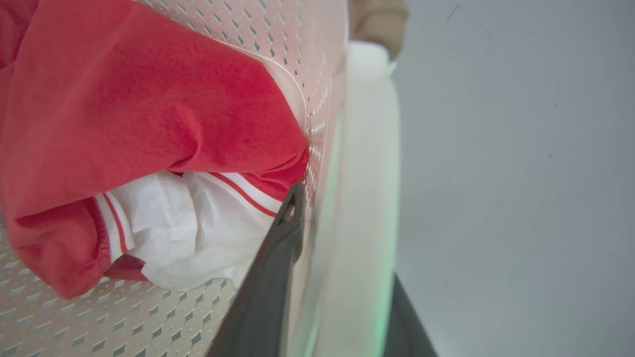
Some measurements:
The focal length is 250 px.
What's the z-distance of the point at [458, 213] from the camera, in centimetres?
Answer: 20.5 centimetres, roughly.
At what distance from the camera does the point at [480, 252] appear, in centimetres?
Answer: 20.6 centimetres or so.
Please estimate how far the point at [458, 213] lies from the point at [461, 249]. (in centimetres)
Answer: Close to 3.1 centimetres.
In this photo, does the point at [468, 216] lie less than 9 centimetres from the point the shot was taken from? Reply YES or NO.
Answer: NO.
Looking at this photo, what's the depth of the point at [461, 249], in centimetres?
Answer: Roughly 20.6 centimetres from the viewpoint.
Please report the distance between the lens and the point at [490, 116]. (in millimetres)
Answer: Roughly 205 millimetres from the viewpoint.
